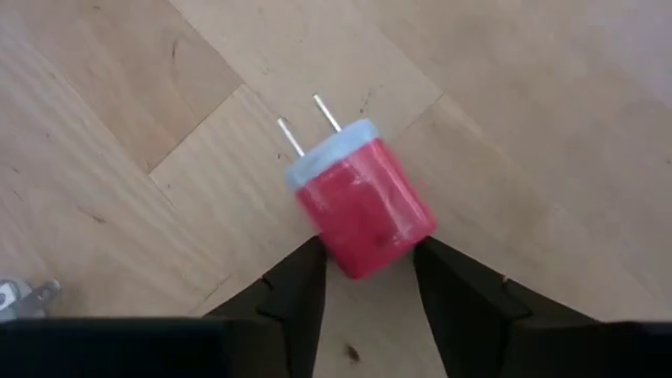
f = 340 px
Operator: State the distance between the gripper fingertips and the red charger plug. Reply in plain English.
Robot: The gap from the gripper tips to the red charger plug is around 1.0 inches.
